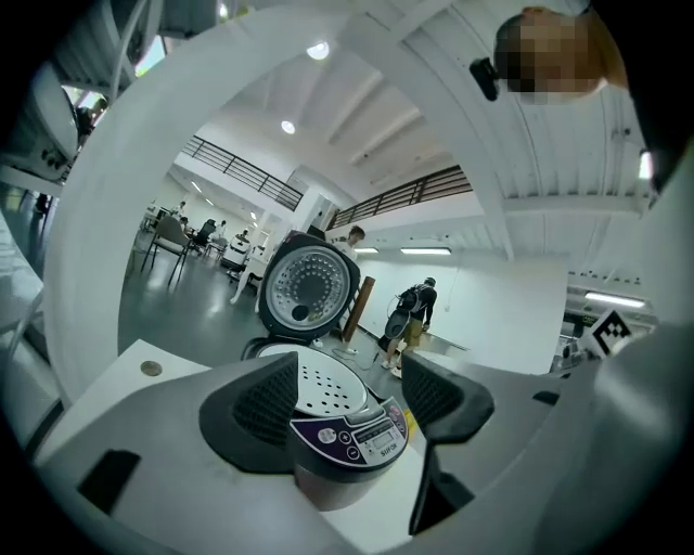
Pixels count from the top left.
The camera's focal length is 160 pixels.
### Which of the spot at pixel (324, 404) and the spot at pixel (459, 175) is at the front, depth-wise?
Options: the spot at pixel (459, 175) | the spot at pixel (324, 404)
the spot at pixel (324, 404)

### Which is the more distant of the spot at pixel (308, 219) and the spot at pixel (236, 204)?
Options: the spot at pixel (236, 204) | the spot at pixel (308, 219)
the spot at pixel (236, 204)

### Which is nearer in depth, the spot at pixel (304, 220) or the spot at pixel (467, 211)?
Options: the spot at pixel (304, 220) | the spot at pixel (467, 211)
the spot at pixel (467, 211)

